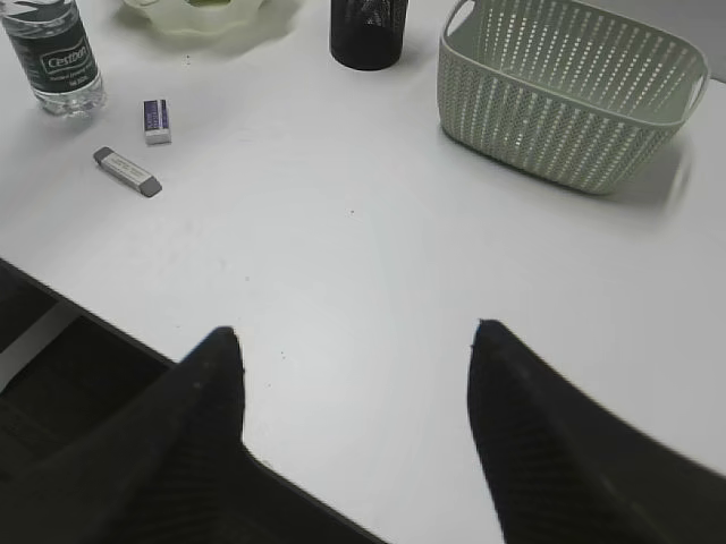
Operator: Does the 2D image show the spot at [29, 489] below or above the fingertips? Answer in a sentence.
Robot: In the 2D image, the spot at [29, 489] is below the fingertips.
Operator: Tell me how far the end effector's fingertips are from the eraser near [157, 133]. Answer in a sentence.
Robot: From the end effector fingertips to the eraser near [157, 133] it is 41.9 cm.
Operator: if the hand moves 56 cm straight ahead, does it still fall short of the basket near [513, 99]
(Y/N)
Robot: N
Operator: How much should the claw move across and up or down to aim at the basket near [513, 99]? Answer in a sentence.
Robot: The horizontal and vertical correction to target the basket near [513, 99] is 12.5 cm right and 0.2 cm up.
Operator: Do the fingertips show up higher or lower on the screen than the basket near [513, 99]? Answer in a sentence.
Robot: The fingertips are lower in the photo.
